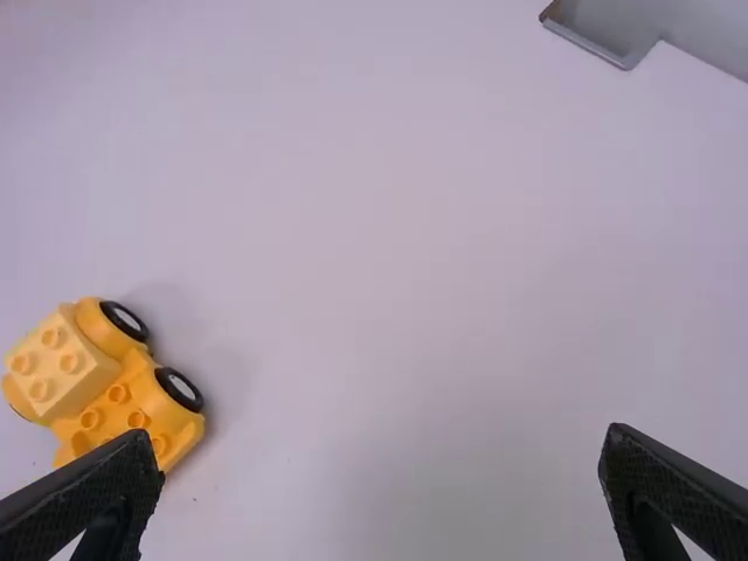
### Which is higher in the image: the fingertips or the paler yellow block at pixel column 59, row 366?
the paler yellow block at pixel column 59, row 366

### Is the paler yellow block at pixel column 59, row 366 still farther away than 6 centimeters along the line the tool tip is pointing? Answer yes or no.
yes

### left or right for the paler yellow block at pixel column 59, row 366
left

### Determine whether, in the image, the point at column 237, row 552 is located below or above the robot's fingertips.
below

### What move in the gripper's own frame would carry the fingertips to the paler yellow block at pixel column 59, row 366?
13.6 centimeters to the left, 4.3 centimeters down and 8.9 centimeters forward

